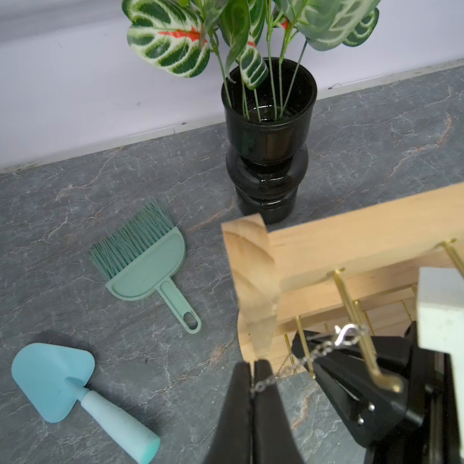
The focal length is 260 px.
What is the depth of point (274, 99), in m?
0.262
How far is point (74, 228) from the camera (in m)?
0.411
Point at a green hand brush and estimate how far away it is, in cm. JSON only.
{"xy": [137, 256], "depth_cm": 37.6}
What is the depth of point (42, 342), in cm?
34.1
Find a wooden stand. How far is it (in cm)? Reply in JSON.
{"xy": [382, 240], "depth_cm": 8.4}
